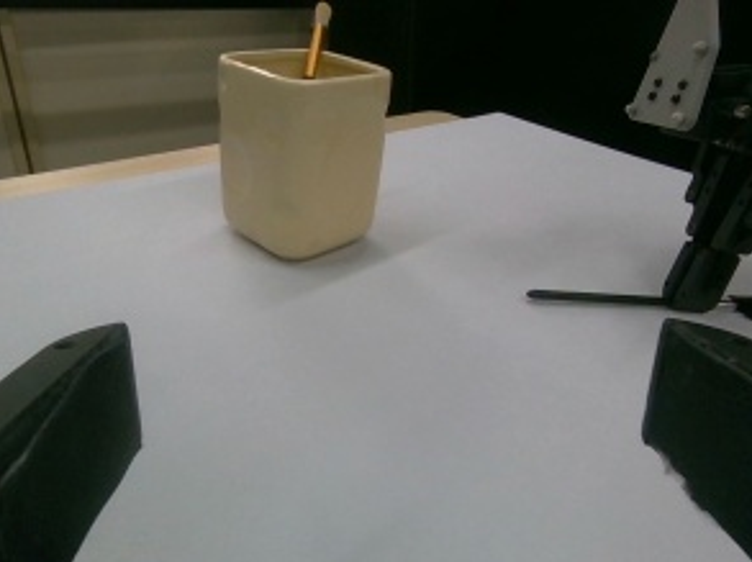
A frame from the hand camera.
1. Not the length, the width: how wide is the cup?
9.7 cm
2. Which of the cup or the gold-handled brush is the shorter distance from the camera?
the cup
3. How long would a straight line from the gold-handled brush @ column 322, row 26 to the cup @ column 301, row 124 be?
10.5 cm
